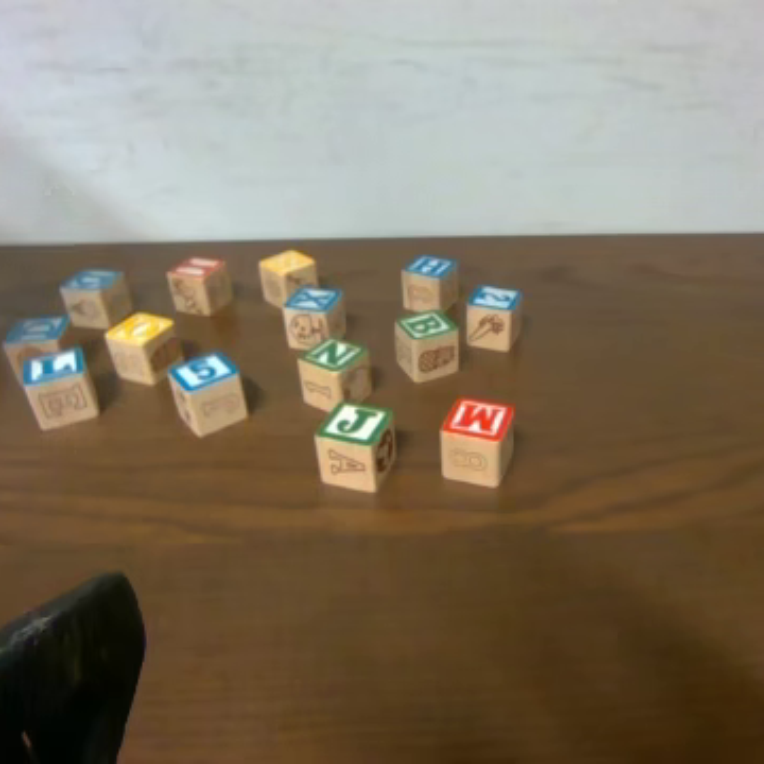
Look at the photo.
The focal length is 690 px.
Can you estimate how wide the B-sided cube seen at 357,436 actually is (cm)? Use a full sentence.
In reality, the B-sided cube seen at 357,436 is 4.1 centimetres wide.
